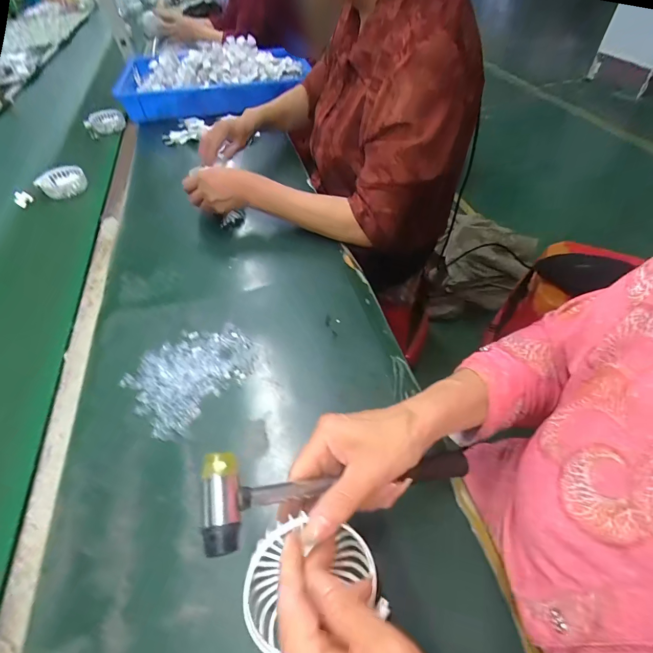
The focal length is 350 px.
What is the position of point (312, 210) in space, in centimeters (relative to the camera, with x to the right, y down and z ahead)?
(-2.4, -20.2, 61.1)

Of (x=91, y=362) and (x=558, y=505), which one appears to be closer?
(x=558, y=505)

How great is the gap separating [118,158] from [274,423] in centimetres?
80.5

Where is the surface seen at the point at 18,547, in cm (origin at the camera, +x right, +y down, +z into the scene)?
(-30.0, 21.5, 34.2)

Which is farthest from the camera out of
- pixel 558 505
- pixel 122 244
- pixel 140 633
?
pixel 122 244

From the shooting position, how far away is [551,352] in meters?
0.345

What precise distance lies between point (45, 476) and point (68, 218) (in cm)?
55.1

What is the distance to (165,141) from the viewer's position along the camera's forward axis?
36.05 inches

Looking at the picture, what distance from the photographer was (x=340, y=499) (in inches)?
9.36

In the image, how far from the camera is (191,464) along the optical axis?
380 millimetres

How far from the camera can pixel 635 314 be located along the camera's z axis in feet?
0.827

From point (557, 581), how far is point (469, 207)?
2.124 m

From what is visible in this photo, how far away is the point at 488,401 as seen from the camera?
1.066 ft

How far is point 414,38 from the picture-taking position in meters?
0.459

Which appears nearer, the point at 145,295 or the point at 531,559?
the point at 531,559

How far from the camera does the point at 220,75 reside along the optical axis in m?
0.992

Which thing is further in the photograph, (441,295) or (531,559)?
(441,295)

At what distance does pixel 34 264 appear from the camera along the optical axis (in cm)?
67.6

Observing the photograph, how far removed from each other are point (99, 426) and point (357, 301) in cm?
37.0

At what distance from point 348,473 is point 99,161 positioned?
946 mm

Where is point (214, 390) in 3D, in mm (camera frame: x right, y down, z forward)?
(-139, 79, 436)

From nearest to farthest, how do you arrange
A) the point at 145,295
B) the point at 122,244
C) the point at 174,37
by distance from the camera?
the point at 145,295
the point at 122,244
the point at 174,37

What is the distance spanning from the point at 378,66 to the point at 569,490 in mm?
575
